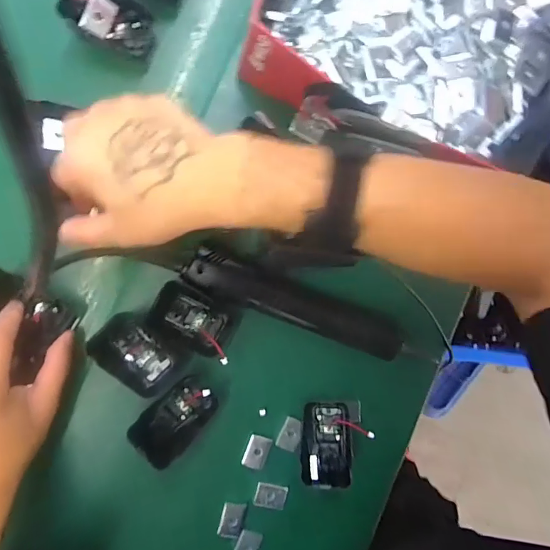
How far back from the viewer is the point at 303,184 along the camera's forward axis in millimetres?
248

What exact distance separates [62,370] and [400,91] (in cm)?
35.0

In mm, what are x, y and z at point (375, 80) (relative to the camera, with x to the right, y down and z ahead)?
(80, -155, 347)

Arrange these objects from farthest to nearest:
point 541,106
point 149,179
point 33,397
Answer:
point 541,106
point 33,397
point 149,179

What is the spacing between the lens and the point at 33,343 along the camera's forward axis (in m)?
0.356

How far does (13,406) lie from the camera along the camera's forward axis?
30.4cm

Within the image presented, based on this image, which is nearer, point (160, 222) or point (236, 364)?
point (160, 222)

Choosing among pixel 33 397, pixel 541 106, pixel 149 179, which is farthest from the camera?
pixel 541 106

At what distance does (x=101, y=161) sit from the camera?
0.824 feet

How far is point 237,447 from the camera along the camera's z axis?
1.257 feet

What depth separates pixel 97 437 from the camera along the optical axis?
1.288 ft

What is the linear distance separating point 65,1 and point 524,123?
1.252ft

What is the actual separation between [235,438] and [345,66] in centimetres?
32.8

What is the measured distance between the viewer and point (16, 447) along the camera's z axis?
304mm

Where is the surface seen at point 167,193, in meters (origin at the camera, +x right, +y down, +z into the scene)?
(-0.062, -0.047, 0.251)

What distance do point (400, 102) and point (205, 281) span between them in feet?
0.697

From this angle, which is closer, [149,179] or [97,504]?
[149,179]

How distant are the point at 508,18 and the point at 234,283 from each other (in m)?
0.313

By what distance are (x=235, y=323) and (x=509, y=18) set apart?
34.0 cm

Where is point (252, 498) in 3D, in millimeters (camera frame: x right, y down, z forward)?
(-20, 197, 384)

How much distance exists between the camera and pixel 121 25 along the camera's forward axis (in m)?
0.365

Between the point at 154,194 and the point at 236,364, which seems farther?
the point at 236,364

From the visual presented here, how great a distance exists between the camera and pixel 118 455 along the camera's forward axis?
1.292ft
